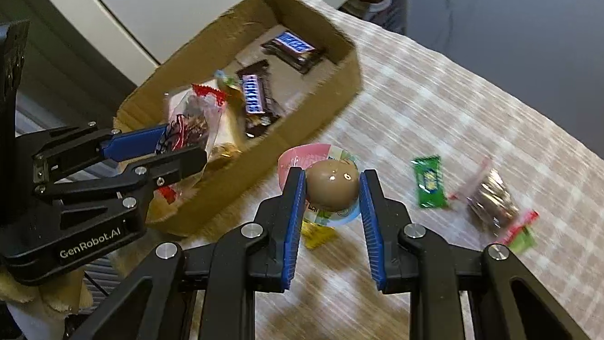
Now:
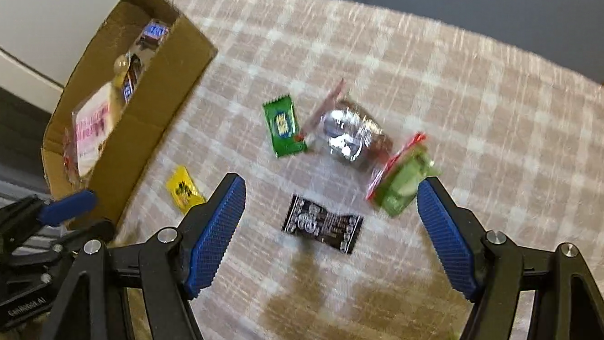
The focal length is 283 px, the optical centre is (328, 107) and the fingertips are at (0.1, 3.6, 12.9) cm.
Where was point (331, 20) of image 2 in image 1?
[477, 95]
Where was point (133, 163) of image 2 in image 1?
[251, 176]
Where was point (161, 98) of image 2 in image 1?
[306, 122]
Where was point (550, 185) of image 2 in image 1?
[596, 263]
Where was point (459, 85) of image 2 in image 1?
[559, 178]
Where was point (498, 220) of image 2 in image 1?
[561, 283]
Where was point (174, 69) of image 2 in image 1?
[330, 98]
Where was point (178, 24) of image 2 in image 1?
[352, 58]
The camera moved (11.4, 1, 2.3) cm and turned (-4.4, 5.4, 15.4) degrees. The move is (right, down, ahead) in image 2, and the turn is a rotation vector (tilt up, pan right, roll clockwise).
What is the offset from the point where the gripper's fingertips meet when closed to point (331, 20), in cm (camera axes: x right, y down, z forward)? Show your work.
Same point in image 1: (477, 95)
Lens distortion: too large to triangulate
Depth: about 24.9 cm
Right of the camera: about 0.3 cm
Down from the camera: about -8.0 cm
From the fingertips = (right, down, depth) - fingertips = (0.3, -8.0, 24.9) - (0.1, 3.6, 12.9) = (0.2, -11.6, 12.0) cm
Between the fingers? no
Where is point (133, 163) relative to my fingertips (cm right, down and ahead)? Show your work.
Same point in image 1: (251, 176)
Lens distortion: too large to triangulate
Depth: about 22.5 cm
Right of the camera: about -19.1 cm
Down from the camera: about 5.4 cm
From the fingertips = (right, down, depth) - fingertips = (-19.1, 5.4, 22.5) - (0.1, 3.6, 12.9) = (-19.2, 1.8, 9.6) cm
Between the fingers? no
